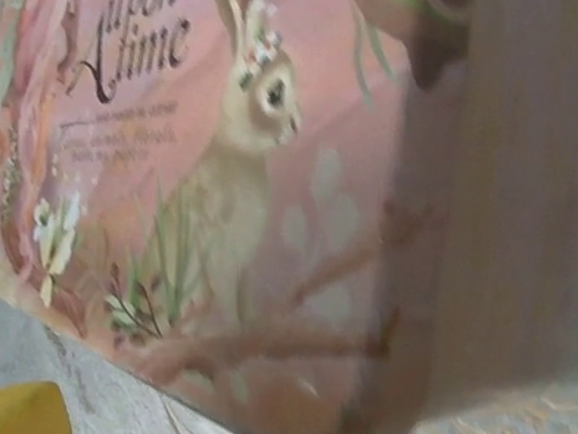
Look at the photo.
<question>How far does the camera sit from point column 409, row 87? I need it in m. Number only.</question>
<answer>0.079</answer>
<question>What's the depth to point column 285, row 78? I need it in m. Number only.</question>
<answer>0.099</answer>
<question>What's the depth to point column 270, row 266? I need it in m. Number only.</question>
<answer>0.096</answer>
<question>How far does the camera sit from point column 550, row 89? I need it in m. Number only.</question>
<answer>0.110</answer>
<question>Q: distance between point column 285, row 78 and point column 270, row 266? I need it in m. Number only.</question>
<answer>0.032</answer>
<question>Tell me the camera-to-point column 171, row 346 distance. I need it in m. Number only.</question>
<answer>0.116</answer>
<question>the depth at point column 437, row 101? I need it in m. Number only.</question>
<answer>0.082</answer>
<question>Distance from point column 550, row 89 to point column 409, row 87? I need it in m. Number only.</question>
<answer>0.048</answer>
